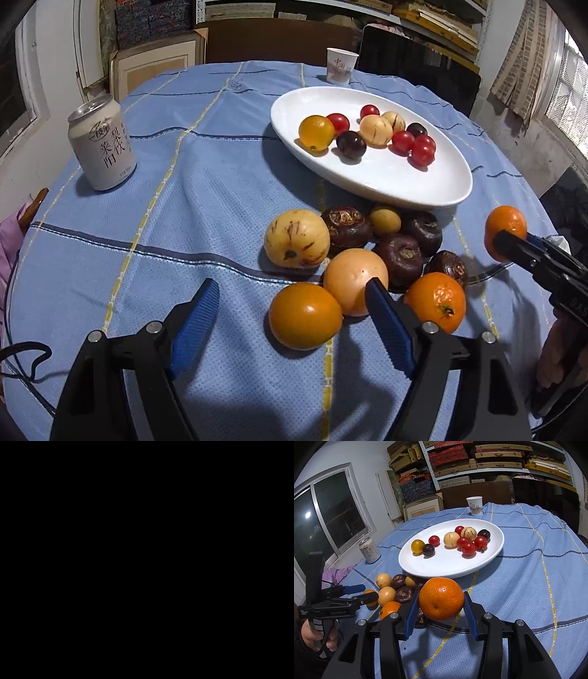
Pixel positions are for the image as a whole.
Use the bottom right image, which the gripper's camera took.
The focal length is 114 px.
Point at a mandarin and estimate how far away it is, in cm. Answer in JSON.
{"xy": [441, 600], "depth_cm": 9.9}
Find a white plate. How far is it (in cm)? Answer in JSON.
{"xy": [441, 565], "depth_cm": 23.8}
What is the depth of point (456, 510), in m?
0.59
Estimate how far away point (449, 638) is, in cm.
12.7
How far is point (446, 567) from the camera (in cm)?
23.0
